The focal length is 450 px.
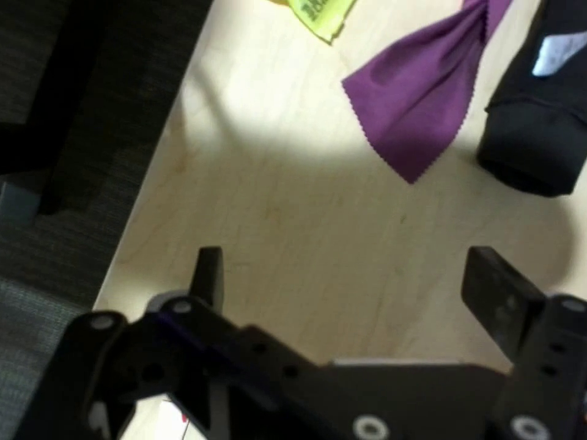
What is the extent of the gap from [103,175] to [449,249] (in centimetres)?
91.6

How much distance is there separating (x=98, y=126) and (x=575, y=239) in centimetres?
98.2

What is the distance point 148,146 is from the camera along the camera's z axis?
1064mm

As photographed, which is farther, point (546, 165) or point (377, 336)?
point (377, 336)

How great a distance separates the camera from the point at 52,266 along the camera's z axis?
1.055 m

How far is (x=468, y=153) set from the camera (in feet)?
1.116

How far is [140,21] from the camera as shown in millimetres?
1021

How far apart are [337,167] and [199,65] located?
0.119 metres

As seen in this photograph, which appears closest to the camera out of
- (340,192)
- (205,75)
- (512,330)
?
(512,330)

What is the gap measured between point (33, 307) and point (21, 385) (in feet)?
0.687

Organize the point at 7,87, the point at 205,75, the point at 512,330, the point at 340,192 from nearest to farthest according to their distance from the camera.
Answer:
the point at 512,330 → the point at 205,75 → the point at 340,192 → the point at 7,87

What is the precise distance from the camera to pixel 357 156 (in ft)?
1.075

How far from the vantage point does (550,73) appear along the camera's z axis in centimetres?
30.0

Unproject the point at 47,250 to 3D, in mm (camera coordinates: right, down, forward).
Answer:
(-595, 75, 1049)

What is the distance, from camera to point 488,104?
1.072ft

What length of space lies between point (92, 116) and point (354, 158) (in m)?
0.894

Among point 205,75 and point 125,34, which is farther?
point 125,34

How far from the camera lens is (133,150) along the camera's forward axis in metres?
1.058

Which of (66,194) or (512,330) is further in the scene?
(66,194)

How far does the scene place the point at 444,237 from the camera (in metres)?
0.347

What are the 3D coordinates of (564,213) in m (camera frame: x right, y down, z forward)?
(0.207, -0.005, 0.360)

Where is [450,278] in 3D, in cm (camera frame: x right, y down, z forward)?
(12.0, 4.5, 35.3)

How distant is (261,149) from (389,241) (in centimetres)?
11.7
